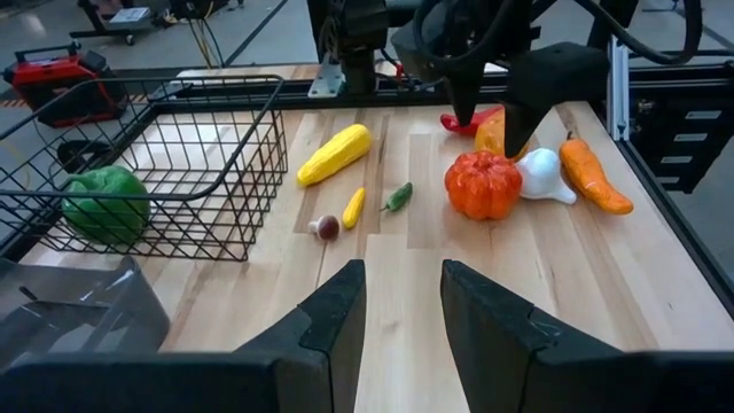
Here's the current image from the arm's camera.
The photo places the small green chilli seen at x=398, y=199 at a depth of 43.4 centimetres.
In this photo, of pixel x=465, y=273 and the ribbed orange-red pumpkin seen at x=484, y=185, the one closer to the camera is pixel x=465, y=273.
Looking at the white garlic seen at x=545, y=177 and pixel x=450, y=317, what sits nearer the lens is pixel x=450, y=317.
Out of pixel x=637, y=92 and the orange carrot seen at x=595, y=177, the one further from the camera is pixel x=637, y=92.
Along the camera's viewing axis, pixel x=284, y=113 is 62.2 centimetres out.
